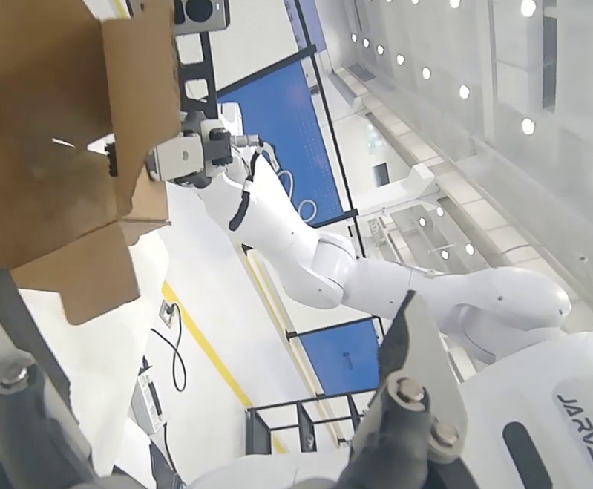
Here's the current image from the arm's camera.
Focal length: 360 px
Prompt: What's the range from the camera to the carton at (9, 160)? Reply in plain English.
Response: 0.15 m.

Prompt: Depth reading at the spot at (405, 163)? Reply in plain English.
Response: The spot at (405, 163) sits about 6.57 m away.

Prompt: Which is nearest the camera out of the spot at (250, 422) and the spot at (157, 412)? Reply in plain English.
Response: The spot at (157, 412), I think.

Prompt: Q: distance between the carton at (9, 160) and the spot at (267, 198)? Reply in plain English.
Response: Roughly 0.26 m.

